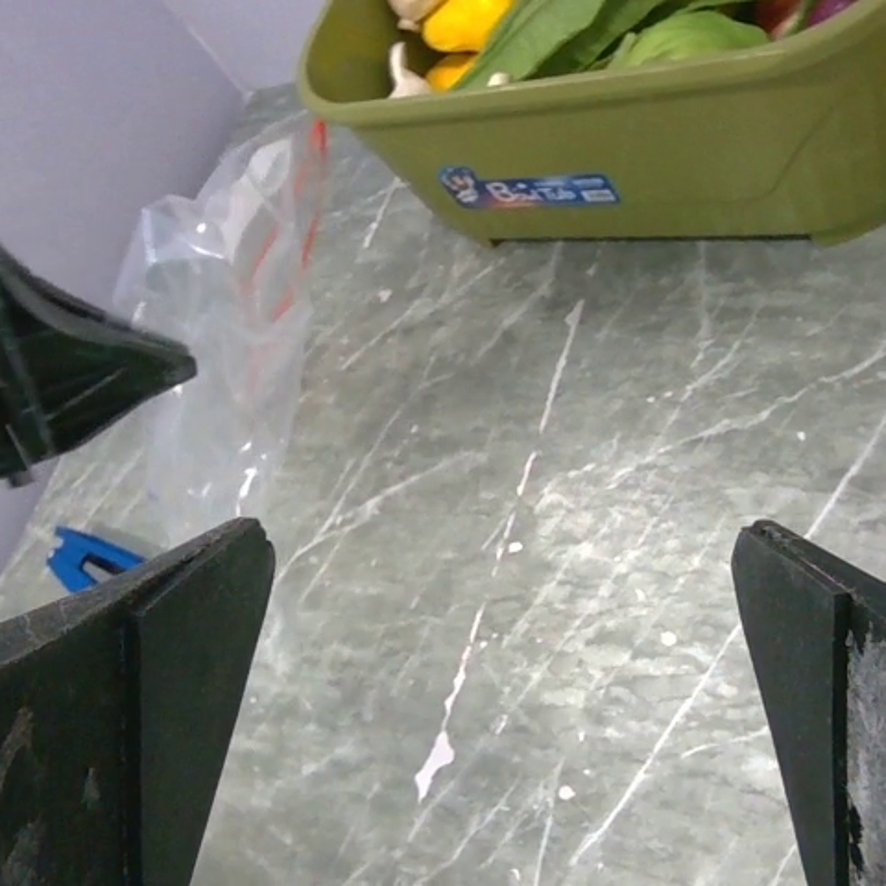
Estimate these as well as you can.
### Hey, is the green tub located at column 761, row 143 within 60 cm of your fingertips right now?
yes

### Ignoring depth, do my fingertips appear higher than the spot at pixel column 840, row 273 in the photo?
no

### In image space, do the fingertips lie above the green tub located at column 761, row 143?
no

